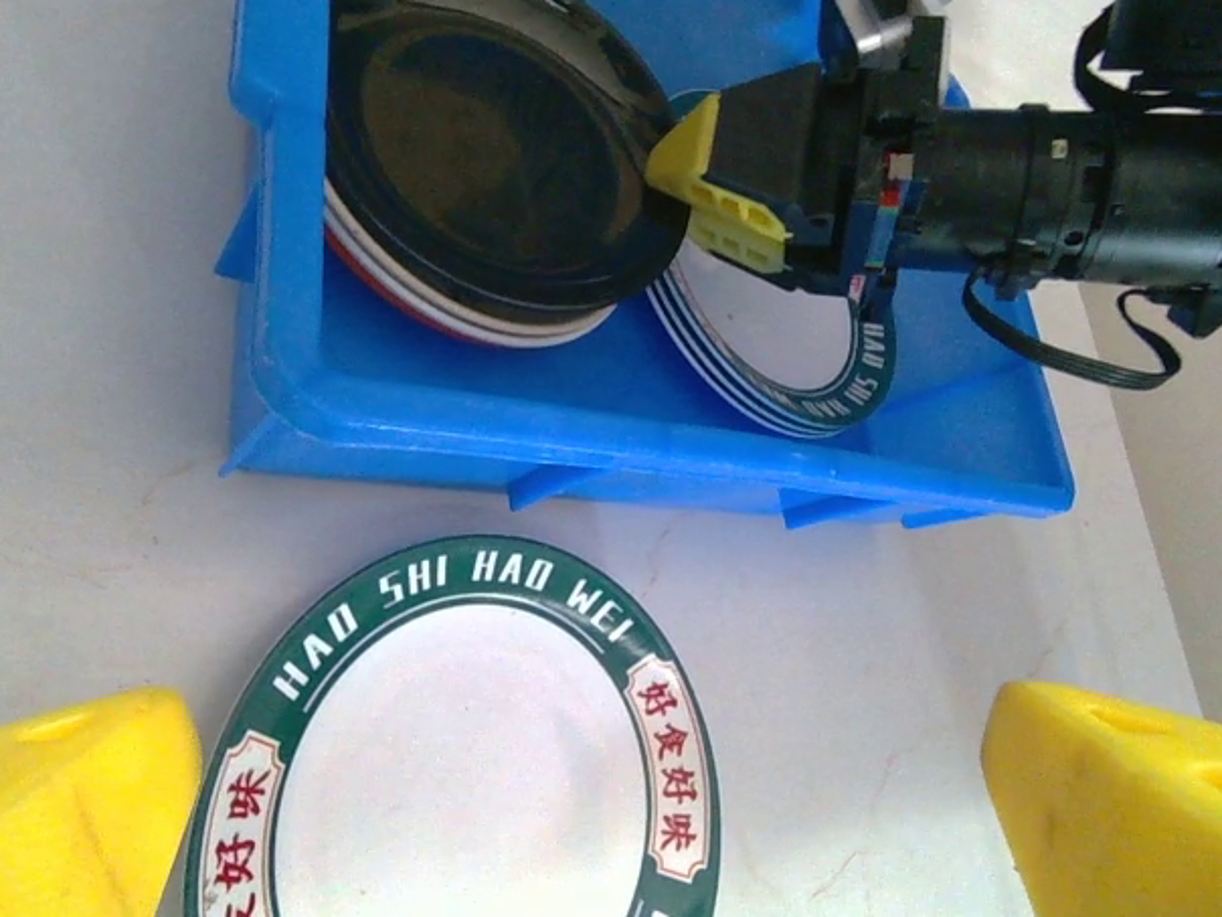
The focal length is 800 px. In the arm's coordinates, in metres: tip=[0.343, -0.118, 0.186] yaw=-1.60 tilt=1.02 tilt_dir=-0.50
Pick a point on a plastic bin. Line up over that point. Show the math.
Plastic bin: pixel (537, 442)
Spot straight below the gripper: (240, 755)
Error right in the image ≈ 0.037 m
Error up in the image ≈ 0.069 m
Image right, in the arm's axes = (cos(yaw), sin(yaw)) = (cos(-1.60), sin(-1.60)) = (-0.029, -1.000)
Image up, in the arm's axes = (-sin(yaw), cos(yaw)) = (1.000, -0.029)
Move = error right × image right + error up × image up = 0.037 × (-0.029, -1.000) + 0.069 × (1.000, -0.029) = (0.068, -0.039) m
Goal = tip + move = (0.343, -0.118) + (0.068, -0.039) = (0.411, -0.157) m
Length of the move = √(0.068² + (-0.039)²) = 0.078 m
Lined up already (within 0.02 m)? 0.078 ≥ 0.02, so no
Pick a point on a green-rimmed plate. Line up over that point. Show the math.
Green-rimmed plate: pixel (798, 351)
Spot straight below the gripper: (240, 755)
Error right in the image ≈ 0.231 m
Error up in the image ≈ 0.187 m
Image right, in the arm's axes = (cos(yaw), sin(yaw)) = (cos(-1.60), sin(-1.60)) = (-0.029, -1.000)
Image up, in the arm's axes = (-sin(yaw), cos(yaw)) = (1.000, -0.029)
Move = error right × image right + error up × image up = 0.231 × (-0.029, -1.000) + 0.187 × (1.000, -0.029) = (0.180, -0.236) m
Goal = tip + move = (0.343, -0.118) + (0.180, -0.236) = (0.523, -0.354) m
Length of the move = √(0.180² + (-0.236)²) = 0.297 m
Lined up already (within 0.02 m)? 0.297 ≥ 0.02, so no
